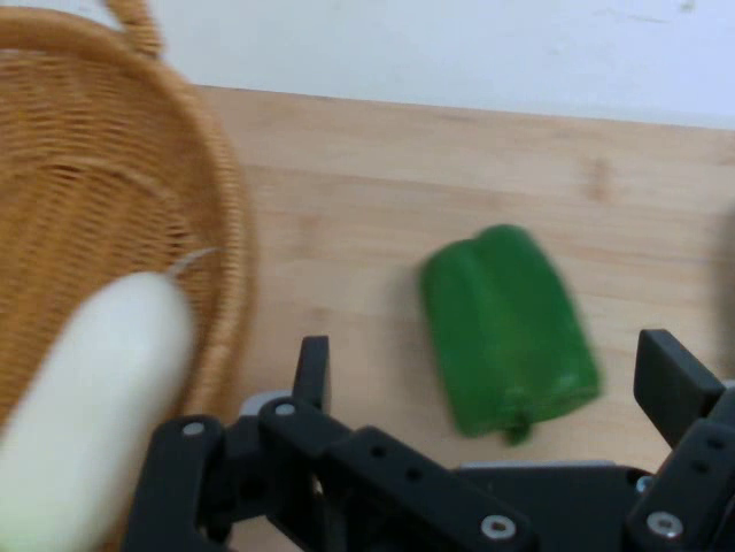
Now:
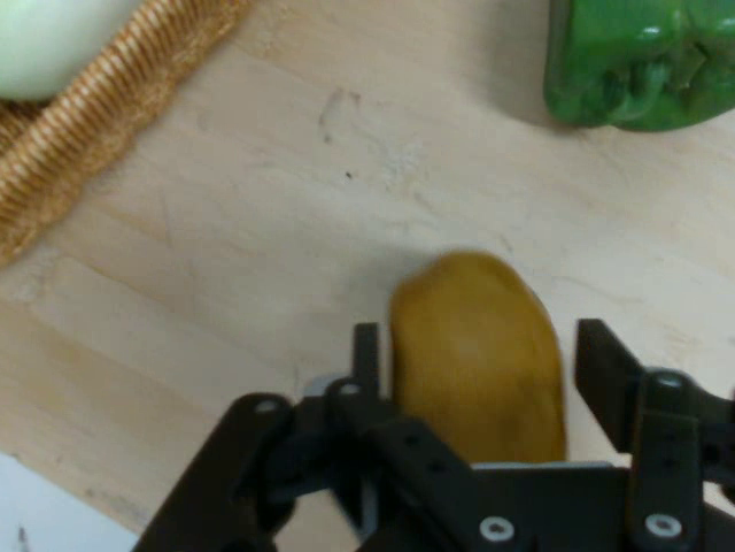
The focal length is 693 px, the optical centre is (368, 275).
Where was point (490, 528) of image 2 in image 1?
on the gripper
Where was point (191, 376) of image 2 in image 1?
out of view
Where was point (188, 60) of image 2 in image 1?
hidden
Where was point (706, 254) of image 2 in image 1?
hidden
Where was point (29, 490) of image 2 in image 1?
out of view
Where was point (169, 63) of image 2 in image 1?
hidden
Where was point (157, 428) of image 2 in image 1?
out of view
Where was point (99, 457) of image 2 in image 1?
out of view
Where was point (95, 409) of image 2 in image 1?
out of view
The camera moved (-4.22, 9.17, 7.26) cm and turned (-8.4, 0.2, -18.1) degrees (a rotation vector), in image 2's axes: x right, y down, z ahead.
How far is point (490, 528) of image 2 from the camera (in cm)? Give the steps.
In image 1: it moves with the camera, so can't triangulate
Depth by eye ≈ 9.4 cm
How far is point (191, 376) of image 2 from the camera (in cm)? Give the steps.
In image 1: out of view, so can't triangulate
Depth by eye ≈ 24.0 cm
